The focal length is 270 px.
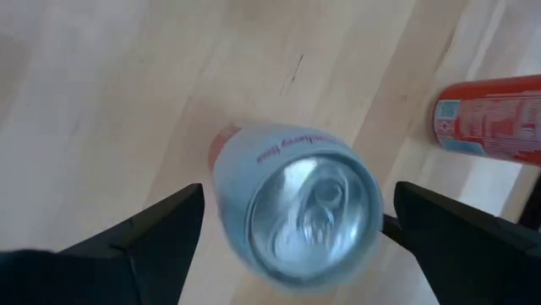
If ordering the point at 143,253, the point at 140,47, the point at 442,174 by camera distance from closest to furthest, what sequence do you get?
the point at 143,253 → the point at 140,47 → the point at 442,174

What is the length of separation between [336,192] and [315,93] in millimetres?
136

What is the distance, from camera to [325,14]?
0.209 m

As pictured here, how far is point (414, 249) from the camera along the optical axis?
9.4 centimetres

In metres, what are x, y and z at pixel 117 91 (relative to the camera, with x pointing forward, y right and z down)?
(0.178, -0.099, -0.040)

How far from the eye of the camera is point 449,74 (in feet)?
0.822

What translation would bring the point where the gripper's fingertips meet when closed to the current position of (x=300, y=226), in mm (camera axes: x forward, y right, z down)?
(-14, 0, 7)

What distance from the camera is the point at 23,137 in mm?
168

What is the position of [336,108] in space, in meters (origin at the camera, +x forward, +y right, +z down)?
(0.224, 0.054, -0.036)

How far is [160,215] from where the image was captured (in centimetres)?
7.7

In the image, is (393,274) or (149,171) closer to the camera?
(149,171)

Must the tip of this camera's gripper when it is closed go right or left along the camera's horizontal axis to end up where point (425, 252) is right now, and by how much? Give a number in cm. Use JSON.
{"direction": "right", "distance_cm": 4.0}

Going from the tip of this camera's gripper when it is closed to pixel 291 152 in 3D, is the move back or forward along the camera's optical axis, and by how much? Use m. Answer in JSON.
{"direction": "back", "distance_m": 0.019}

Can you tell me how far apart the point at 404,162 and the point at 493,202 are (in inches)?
5.20

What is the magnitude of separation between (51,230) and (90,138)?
6.6cm

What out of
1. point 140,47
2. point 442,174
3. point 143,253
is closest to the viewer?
point 143,253

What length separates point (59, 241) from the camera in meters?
0.182

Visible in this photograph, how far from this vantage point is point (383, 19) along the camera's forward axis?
223 millimetres

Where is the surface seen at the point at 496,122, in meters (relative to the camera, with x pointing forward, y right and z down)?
(0.195, 0.162, -0.022)

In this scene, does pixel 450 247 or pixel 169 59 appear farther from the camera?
pixel 169 59

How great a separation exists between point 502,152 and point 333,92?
131mm

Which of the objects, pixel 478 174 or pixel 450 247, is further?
pixel 478 174

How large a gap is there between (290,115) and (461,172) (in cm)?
19.3

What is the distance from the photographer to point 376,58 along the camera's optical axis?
227mm

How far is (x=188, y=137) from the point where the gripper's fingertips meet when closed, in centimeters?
11.3

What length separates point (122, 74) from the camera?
6.98 inches

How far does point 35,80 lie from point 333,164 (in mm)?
184
